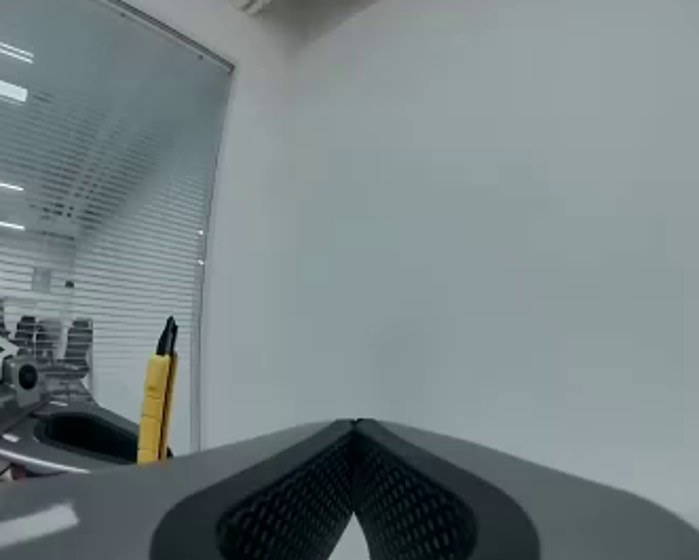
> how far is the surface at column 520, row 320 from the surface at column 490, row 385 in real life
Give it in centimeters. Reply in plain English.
About 9.6 cm.
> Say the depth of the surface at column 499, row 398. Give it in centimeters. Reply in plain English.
Roughly 38.1 cm from the viewpoint.
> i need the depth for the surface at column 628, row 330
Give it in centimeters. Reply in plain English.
The surface at column 628, row 330 sits about 29.7 cm away.
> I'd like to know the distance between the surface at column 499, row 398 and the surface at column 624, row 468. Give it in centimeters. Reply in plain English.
Roughly 19.2 cm.
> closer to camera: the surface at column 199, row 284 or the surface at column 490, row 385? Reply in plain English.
The nearer one is the surface at column 490, row 385.
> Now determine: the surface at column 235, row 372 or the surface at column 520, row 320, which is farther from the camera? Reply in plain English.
The surface at column 235, row 372, I'd say.
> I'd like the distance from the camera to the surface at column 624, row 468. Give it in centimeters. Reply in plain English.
Estimated at 28.7 cm.
